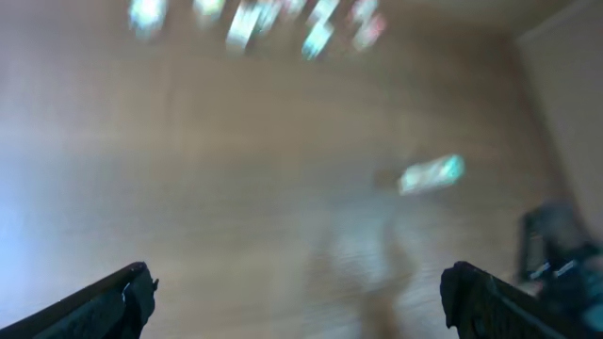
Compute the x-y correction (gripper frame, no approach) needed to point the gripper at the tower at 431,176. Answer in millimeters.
Go 199 millimeters to the right and 144 millimeters down.

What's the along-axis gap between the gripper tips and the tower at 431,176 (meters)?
Around 0.348 meters to go.

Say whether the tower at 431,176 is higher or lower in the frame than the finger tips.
The tower at 431,176 is higher in the frame.

